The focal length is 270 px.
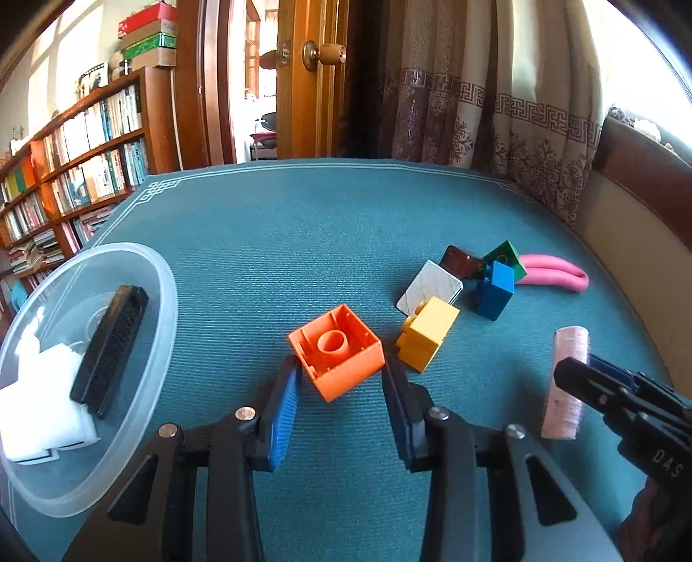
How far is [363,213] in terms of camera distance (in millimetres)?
280

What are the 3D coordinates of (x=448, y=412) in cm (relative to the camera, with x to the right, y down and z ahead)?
(3.5, 3.8, 7.6)

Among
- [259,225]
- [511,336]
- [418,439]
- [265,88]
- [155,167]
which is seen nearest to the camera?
[418,439]

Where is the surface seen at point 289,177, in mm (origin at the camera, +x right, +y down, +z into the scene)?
(-74, -171, 354)

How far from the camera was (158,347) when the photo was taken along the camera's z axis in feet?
0.357

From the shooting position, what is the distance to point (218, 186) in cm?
33.5

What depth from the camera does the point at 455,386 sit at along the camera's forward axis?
0.142m

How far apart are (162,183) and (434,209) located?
44.0 centimetres

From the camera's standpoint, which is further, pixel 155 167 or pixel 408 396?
pixel 155 167

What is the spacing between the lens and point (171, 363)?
14.0 centimetres

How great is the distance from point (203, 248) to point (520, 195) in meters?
0.529

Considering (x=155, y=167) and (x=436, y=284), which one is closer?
(x=436, y=284)

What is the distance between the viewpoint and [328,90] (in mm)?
517

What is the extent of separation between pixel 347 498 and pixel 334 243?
0.199 meters

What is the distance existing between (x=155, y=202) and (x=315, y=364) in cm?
37.0

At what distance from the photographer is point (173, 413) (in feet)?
0.387

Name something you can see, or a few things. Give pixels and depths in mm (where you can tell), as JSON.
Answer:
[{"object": "orange block", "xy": [337, 357], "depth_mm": 106}, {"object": "black comb", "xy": [110, 346]}, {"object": "clear container", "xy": [169, 303]}, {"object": "teal counter", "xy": [346, 225], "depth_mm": 261}]

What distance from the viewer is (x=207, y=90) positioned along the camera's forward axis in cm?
80.5
